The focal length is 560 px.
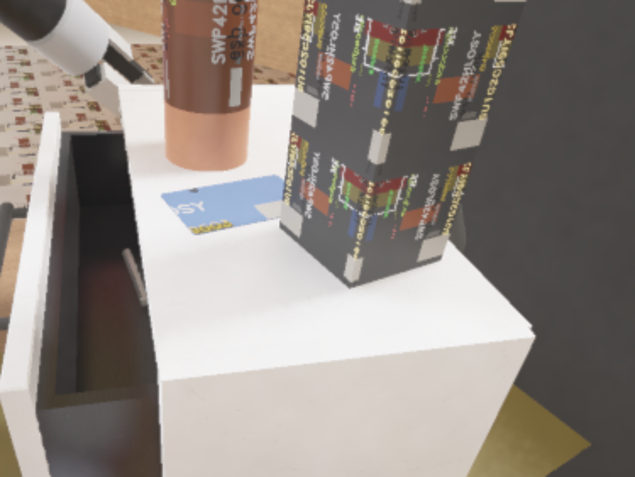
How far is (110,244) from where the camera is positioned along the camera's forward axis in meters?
0.481

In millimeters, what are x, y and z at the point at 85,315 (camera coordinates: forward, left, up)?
(395, 173, -57)

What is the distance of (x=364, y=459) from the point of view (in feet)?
0.929

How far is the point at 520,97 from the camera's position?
28.53 inches

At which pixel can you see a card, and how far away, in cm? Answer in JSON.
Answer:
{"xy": [227, 203], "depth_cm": 34.4}

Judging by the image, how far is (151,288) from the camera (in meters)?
0.261

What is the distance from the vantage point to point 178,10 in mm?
334

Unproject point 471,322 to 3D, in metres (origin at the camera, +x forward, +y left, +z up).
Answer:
(0.273, -0.073, -0.041)

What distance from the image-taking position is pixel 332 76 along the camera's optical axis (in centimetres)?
26.2

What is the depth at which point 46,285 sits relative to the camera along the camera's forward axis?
30.3cm

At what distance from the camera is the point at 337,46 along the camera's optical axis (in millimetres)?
255
